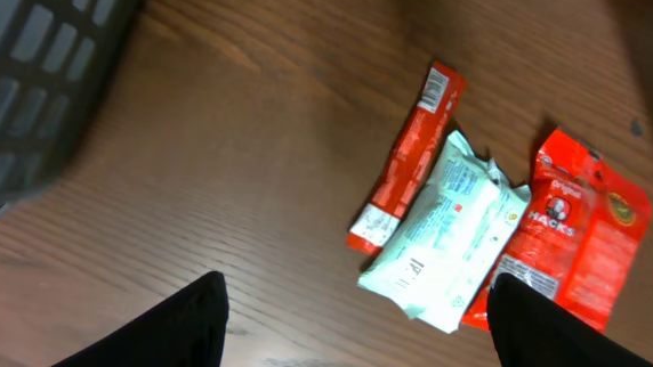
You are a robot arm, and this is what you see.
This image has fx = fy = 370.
[request] How far away along the pointing direction is the red snack packet located at (x=570, y=252) from the gripper fingertips in cm?
[reply] 14.2
[request] Estimate the left/right move needed to align the gripper with the red snack packet located at (x=570, y=252). I need it in cm. Positive means right.
[reply] +15.7
